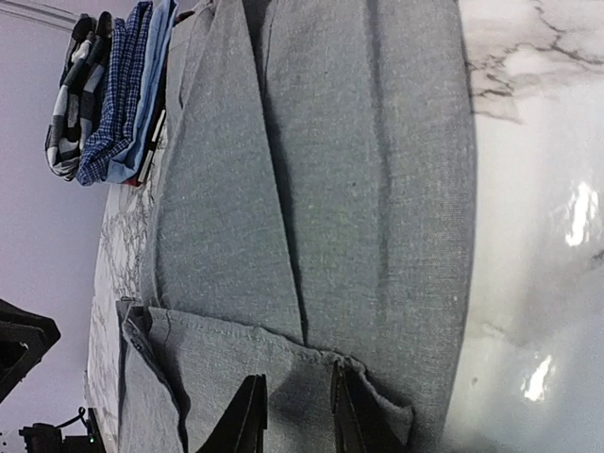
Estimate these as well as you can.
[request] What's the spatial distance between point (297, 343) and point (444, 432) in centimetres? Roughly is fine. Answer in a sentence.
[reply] The distance from point (297, 343) to point (444, 432) is 6cm.
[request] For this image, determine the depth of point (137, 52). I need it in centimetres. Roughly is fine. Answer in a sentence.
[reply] From where the picture was taken, point (137, 52) is about 29cm away.
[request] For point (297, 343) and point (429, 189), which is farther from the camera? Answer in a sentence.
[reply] Of point (297, 343) and point (429, 189), the one sitting further away is point (297, 343).
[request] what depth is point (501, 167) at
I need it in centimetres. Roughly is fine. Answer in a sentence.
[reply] The estimated depth of point (501, 167) from the camera is 7cm.
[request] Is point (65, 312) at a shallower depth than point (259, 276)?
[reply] no
